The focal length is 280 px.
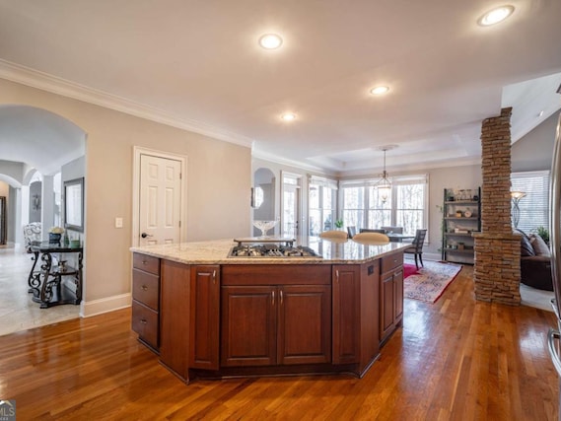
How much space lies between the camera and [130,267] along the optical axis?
11.9 ft

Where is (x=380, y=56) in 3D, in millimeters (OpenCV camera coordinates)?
(906, -1411, 2588)

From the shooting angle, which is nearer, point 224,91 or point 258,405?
point 258,405

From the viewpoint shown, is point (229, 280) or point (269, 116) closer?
point (229, 280)

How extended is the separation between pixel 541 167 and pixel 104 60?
28.9ft

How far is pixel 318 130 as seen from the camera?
4911mm

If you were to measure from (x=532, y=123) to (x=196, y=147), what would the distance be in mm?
7155

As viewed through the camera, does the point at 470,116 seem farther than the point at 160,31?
Yes

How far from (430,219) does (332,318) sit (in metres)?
6.85

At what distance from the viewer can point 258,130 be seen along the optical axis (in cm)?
485

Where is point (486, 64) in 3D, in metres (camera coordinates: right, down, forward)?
(1.96, -1.40, 2.74)

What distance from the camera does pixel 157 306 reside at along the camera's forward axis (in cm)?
229

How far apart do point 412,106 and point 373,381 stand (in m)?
3.36

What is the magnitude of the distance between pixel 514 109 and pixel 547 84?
0.46 m

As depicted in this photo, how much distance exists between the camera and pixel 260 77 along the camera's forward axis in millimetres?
2950

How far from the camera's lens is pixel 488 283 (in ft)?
13.6

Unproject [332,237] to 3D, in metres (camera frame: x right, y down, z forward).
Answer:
(0.72, 0.37, 3.93)

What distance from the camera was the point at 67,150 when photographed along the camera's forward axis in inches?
174

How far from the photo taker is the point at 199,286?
6.60 ft

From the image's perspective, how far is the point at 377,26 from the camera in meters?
2.16

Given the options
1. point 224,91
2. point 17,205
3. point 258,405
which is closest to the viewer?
point 258,405

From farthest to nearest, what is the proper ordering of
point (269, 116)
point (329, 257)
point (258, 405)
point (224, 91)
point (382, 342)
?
point (269, 116), point (224, 91), point (382, 342), point (329, 257), point (258, 405)

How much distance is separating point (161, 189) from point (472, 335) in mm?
4153
